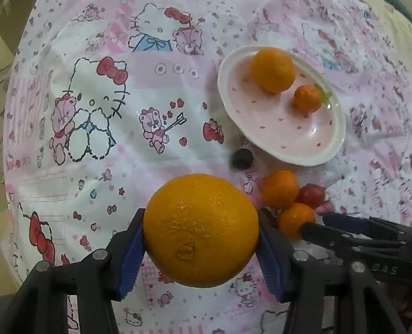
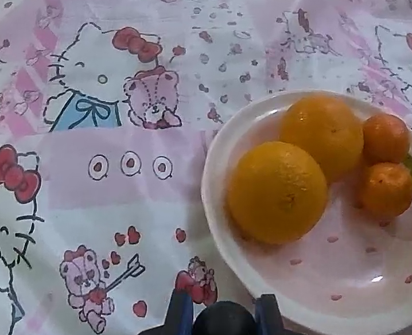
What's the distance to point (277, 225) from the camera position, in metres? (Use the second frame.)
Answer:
Point (277, 225) sits about 0.201m away.
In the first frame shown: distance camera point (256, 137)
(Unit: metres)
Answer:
Looks like 0.242m.
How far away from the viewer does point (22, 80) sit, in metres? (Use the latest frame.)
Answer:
Roughly 0.261m from the viewpoint.
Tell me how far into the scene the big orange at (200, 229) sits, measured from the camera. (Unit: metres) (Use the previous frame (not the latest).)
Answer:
Close to 0.087m.
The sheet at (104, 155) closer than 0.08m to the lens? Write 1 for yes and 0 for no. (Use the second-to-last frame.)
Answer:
0
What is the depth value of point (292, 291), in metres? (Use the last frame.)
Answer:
Maybe 0.204m.
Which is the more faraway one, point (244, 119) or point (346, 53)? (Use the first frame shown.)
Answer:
Point (346, 53) is deeper.
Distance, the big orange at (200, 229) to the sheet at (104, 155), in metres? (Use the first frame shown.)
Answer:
roughly 0.146m
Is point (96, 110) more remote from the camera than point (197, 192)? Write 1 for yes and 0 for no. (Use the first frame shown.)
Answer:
1
